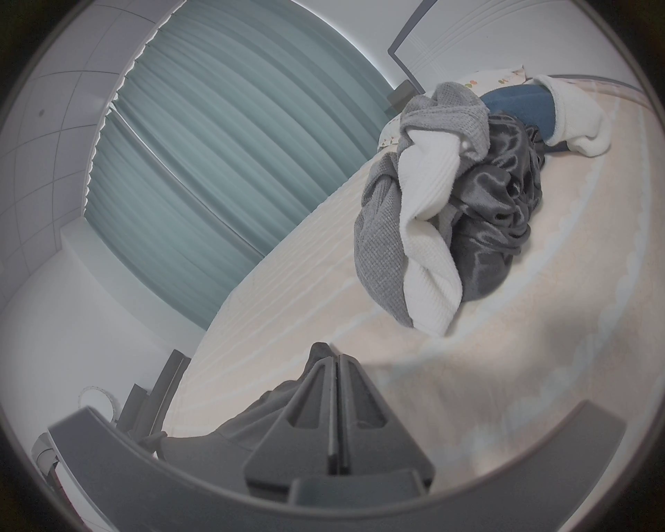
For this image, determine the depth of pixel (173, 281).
170.4 cm.
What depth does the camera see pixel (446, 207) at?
11.7 cm.
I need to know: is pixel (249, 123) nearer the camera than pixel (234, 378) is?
Nope.
